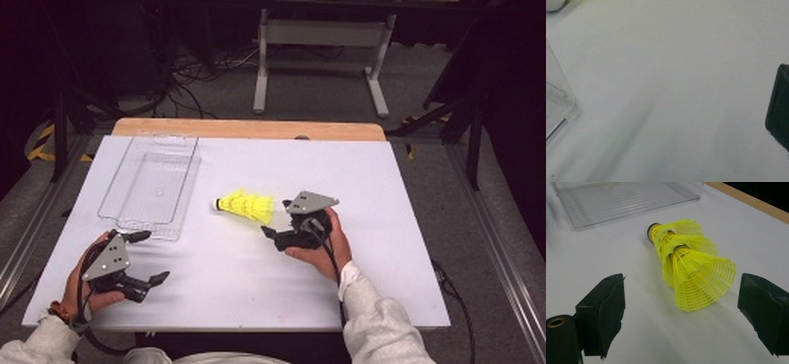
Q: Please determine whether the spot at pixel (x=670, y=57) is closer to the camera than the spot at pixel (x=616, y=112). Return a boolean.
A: False
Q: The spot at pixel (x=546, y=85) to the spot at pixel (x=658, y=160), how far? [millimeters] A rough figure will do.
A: Approx. 68 millimeters
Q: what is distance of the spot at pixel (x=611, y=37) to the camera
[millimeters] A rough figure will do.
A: Approx. 207 millimeters
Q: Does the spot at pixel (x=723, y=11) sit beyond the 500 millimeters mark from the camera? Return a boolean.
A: False
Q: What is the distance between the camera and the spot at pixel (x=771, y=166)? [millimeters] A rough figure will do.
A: Approx. 139 millimeters
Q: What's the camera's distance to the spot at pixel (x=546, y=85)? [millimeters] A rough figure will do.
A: Approx. 139 millimeters
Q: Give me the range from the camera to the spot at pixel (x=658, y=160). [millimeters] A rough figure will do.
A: Approx. 144 millimeters
